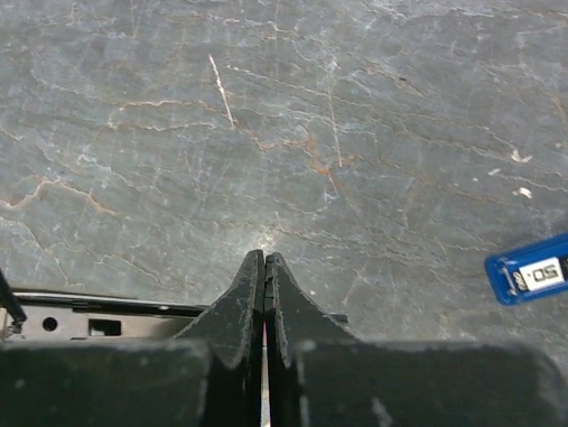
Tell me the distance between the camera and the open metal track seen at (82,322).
12.8 cm
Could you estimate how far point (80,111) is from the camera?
37.2 cm
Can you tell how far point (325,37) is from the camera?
33.8 cm
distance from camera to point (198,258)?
32.9 cm
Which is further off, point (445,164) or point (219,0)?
point (219,0)
